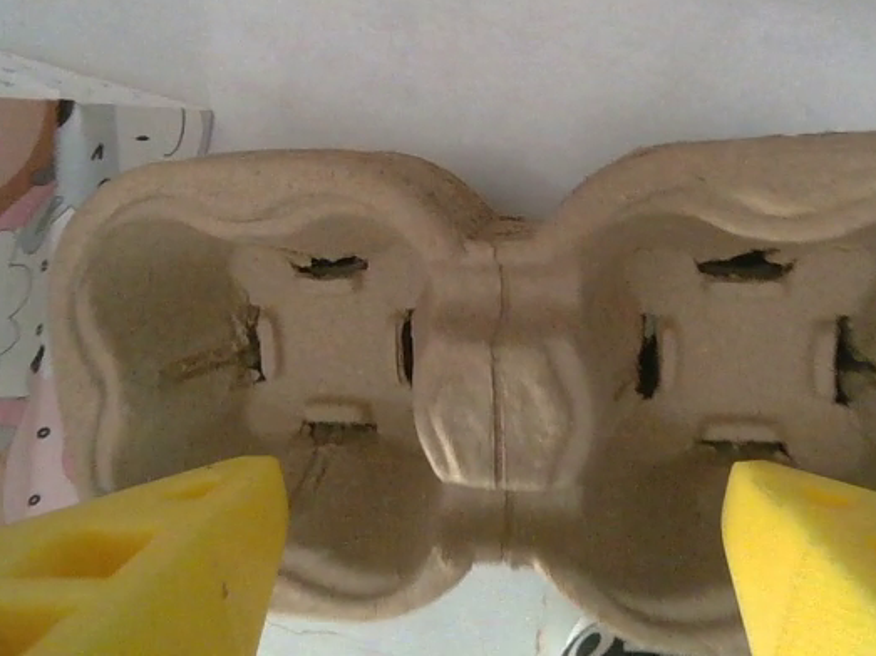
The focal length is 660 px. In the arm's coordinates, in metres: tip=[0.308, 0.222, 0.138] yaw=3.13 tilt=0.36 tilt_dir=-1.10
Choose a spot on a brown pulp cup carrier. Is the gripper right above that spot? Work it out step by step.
Brown pulp cup carrier: pixel (474, 384)
Going straight down, the gripper lands at: (537, 395)
Offset right in the image ≈ -0.013 m
Offset up in the image ≈ 0.001 m
Image right, in the arm's axes = (cos(yaw), sin(yaw)) = (cos(3.13), sin(3.13)) = (-1.000, 0.012)
Image up, in the arm's axes = (-sin(yaw), cos(yaw)) = (-0.012, -1.000)
Move = offset right · image right + offset up · image up = -0.013 · (-1.000, 0.012) + 0.001 · (-0.012, -1.000) = (0.013, -0.001) m
Goal = tip + move = (0.308, 0.222) + (0.013, -0.001) = (0.321, 0.221) m
Distance to move = √(0.013² + (-0.001)²) = 0.013 m
Lined up (within 0.02 m)? 0.013 < 0.02, so yes
